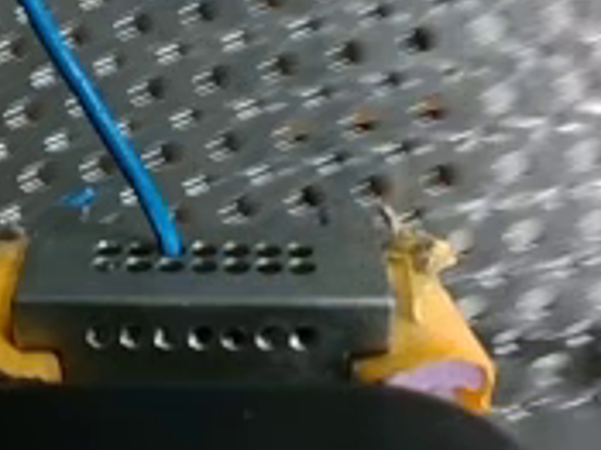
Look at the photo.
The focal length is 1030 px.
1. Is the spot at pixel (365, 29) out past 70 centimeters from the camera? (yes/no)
No
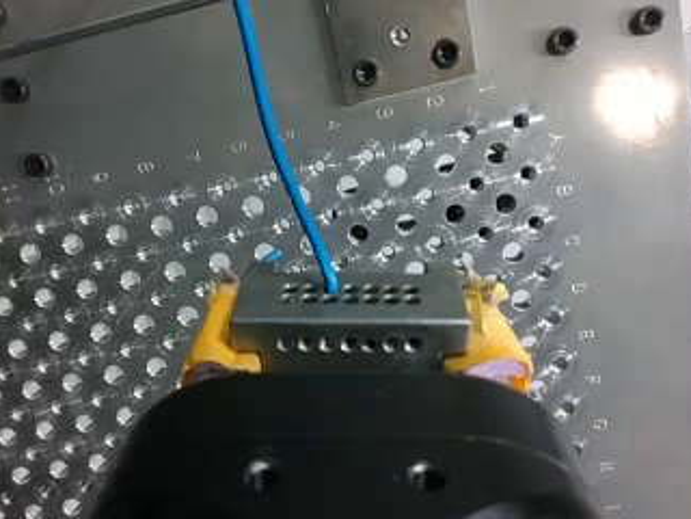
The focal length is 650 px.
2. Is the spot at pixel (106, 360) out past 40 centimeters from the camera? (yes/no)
No
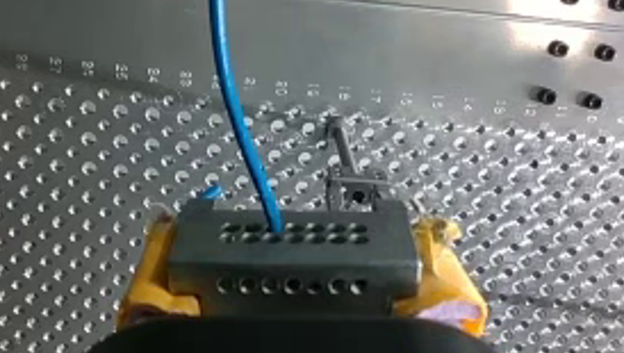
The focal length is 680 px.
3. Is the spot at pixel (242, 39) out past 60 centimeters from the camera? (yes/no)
No
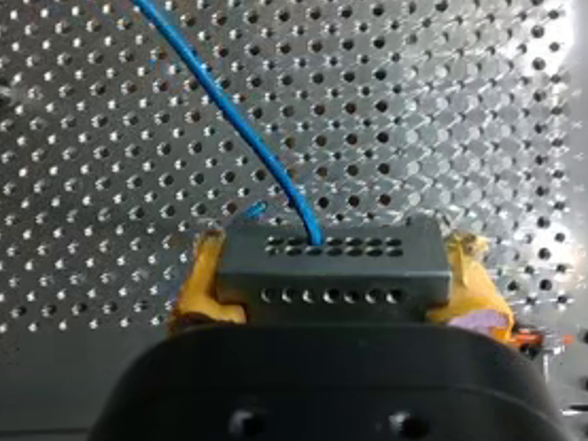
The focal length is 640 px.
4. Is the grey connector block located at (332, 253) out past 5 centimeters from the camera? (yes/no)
Yes
